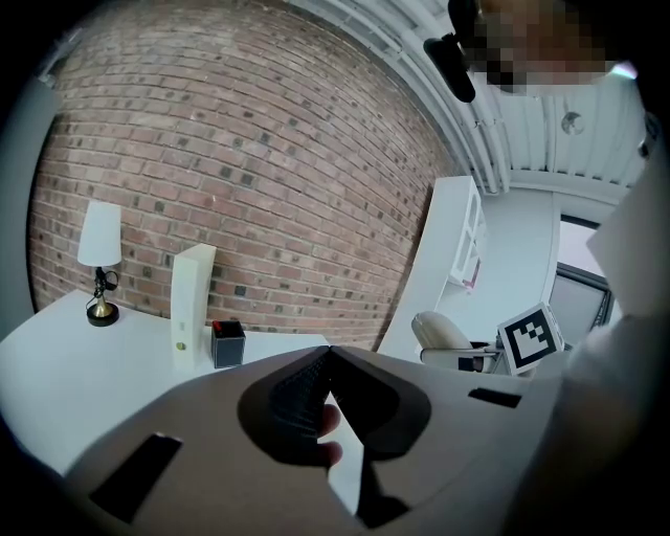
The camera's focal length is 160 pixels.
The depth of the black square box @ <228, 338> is 36 cm.
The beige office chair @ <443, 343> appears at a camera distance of 20 cm.
